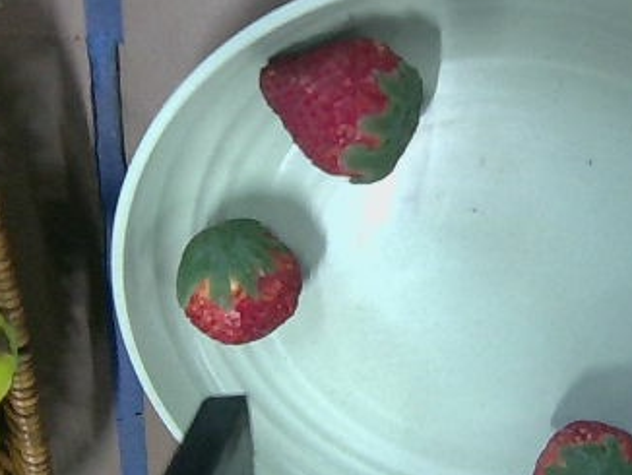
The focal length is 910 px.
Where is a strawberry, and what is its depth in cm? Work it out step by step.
Location: (347, 95)
Edge pixels: (296, 48), (400, 152)
Size in the image = sqrt((400 - 296)^2 + (152 - 48)^2) = 147 px
Physical size ≈ 3.2 cm
Depth = focal length * physical size / size in the image = 910 * 3.2 / 147 = 19.8 cm
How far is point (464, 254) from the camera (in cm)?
23.5
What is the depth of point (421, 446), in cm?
27.1
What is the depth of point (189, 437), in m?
0.129
